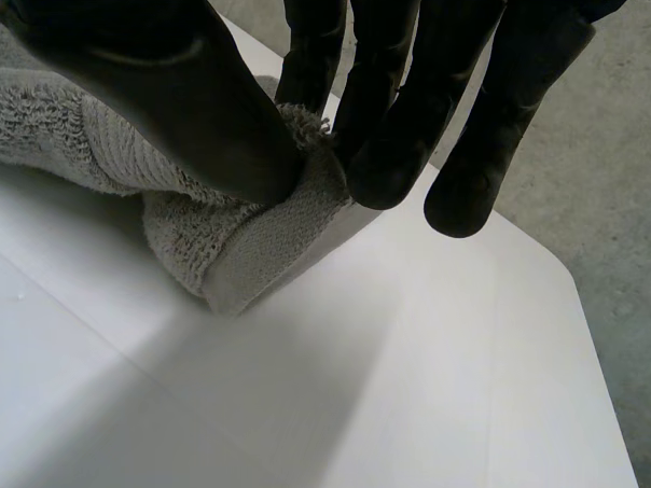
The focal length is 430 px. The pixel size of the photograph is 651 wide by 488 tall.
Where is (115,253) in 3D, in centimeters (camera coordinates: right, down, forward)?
(-10.2, 0.5, 20.6)

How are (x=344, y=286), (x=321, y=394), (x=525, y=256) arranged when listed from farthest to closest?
(x=525, y=256) > (x=344, y=286) > (x=321, y=394)

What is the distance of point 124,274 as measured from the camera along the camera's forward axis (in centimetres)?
20.0

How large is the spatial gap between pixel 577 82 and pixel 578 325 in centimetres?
30.8

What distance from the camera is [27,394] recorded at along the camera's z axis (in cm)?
14.5

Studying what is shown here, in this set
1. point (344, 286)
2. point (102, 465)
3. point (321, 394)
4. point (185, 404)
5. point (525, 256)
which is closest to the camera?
point (102, 465)

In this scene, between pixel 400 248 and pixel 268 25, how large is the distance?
468 millimetres

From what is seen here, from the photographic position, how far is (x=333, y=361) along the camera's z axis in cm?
22.9

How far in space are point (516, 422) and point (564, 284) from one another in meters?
0.321

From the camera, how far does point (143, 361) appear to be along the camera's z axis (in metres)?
0.175

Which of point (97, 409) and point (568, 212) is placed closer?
point (97, 409)

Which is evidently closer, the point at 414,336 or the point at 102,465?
the point at 102,465

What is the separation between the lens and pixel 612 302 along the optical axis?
24.41 inches

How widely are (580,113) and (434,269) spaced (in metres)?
0.353

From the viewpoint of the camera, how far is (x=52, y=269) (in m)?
0.182

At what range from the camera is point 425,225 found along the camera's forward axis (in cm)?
43.0

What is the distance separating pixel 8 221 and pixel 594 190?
642 mm

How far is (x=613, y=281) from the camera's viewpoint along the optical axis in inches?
24.00

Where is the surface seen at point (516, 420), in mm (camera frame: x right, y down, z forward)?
(125, 116, 277)

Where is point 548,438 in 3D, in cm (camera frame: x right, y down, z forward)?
(14.9, 13.0, 28.3)

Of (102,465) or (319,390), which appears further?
(319,390)

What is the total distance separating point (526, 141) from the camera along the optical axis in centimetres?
58.2

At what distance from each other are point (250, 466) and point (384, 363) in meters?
0.105
